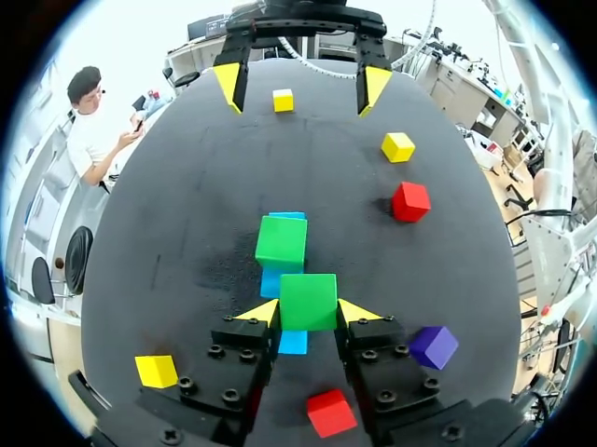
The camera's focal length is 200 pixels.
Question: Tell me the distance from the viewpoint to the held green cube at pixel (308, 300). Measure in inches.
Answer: 3.9 inches

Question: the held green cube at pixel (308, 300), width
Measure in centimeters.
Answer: 3.2 centimeters

